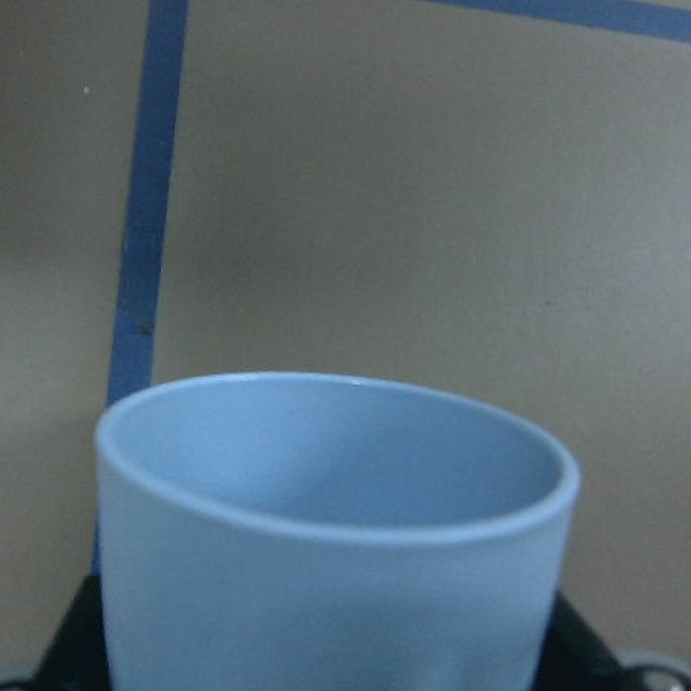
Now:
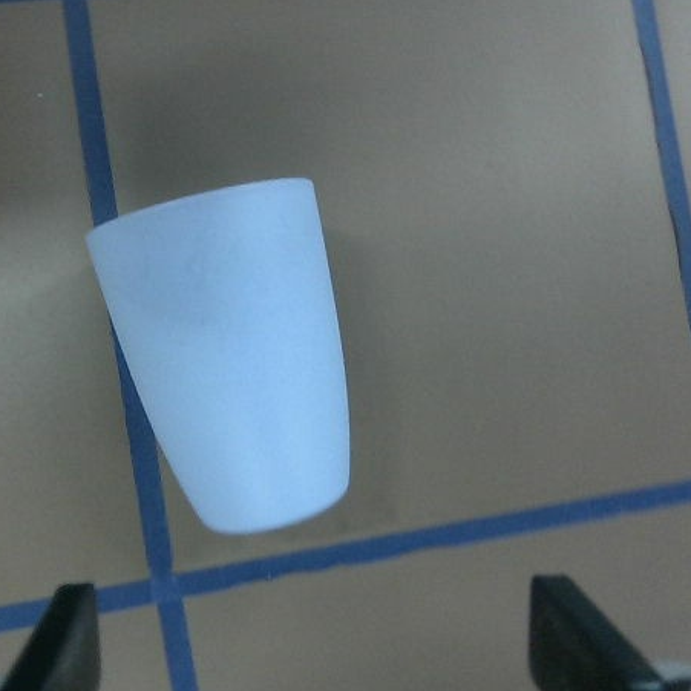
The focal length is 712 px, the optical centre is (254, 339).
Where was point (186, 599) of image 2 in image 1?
out of view
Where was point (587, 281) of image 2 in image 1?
out of view
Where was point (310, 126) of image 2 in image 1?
[477, 234]
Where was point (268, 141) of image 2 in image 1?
[411, 242]
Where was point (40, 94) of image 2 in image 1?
[87, 88]
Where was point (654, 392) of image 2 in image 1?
out of view
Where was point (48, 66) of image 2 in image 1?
[110, 50]
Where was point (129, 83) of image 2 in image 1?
[225, 105]
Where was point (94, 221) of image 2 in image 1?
[118, 300]
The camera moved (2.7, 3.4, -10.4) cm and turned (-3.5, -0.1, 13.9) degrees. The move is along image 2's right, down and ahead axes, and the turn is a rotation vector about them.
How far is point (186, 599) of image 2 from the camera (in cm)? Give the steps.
In image 1: out of view, so can't triangulate
Depth ≈ 27.7 cm
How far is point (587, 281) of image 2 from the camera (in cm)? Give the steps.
In image 1: out of view, so can't triangulate
Depth ≈ 30.0 cm
